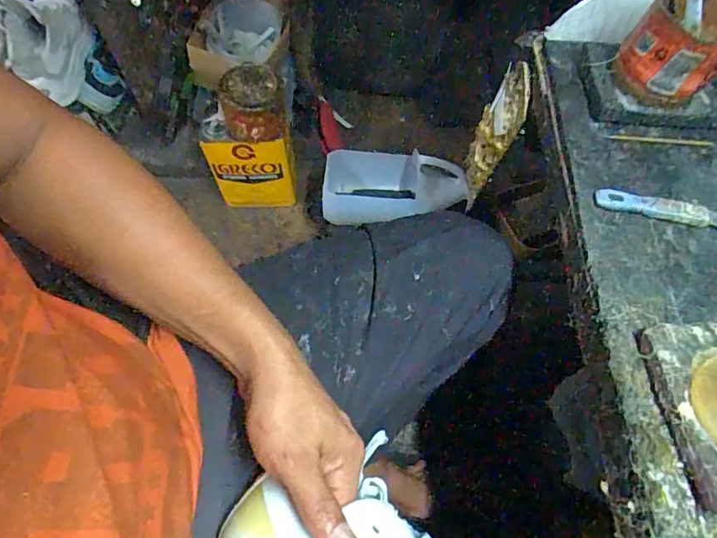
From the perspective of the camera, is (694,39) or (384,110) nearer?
(694,39)

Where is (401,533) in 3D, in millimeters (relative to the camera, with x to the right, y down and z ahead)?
(28, 172, 329)

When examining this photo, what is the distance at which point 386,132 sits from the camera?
3.780 ft

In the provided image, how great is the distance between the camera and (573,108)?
1.485 feet

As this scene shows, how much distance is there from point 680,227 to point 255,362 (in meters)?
0.348

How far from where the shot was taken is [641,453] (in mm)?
316

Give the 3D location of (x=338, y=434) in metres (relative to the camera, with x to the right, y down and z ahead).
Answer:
(-0.013, 0.108, 0.329)

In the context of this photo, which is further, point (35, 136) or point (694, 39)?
point (694, 39)

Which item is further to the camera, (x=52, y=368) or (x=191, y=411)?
(x=191, y=411)

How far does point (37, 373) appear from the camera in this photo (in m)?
0.254

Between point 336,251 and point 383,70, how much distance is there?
645mm

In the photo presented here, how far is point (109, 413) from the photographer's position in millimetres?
278

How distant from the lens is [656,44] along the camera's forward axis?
1.298 feet

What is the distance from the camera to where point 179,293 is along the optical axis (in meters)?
0.343

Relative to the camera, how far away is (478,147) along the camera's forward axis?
0.604m

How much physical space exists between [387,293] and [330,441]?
0.543 ft

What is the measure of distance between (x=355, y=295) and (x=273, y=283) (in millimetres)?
74

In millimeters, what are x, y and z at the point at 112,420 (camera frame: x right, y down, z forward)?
(-135, 83, 279)

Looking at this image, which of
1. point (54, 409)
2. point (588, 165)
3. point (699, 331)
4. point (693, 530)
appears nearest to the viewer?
point (54, 409)

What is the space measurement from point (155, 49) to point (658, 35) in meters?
0.847

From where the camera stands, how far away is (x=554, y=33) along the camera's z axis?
0.491 metres

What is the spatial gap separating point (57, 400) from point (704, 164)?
0.517m

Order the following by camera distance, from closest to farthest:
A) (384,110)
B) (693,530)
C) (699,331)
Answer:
(693,530) → (699,331) → (384,110)
